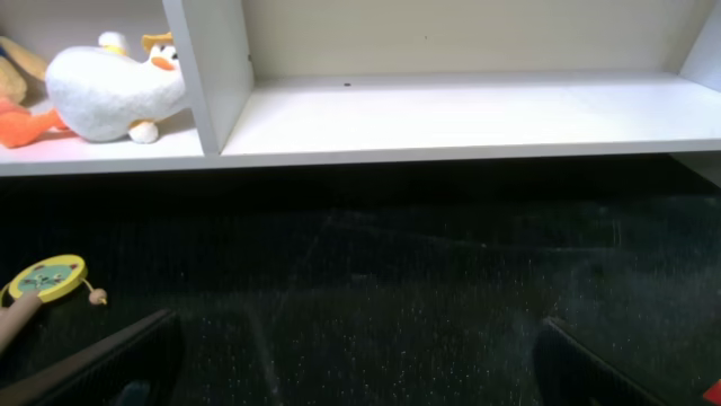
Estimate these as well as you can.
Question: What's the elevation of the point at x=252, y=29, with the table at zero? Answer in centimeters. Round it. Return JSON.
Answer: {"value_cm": 15}

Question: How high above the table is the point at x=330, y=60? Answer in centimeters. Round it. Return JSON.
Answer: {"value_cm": 11}

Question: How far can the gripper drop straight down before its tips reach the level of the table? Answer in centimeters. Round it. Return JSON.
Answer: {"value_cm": 15}

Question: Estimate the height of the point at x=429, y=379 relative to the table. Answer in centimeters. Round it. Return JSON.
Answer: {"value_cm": 0}

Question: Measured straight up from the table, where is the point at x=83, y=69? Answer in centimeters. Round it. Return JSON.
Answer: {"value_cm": 15}

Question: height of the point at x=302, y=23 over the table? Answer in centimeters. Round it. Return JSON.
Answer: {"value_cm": 15}

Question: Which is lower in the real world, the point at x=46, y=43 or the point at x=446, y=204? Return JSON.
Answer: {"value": "point at x=446, y=204"}

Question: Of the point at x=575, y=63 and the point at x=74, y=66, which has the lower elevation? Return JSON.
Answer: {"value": "point at x=575, y=63"}

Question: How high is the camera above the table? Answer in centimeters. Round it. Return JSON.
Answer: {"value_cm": 23}

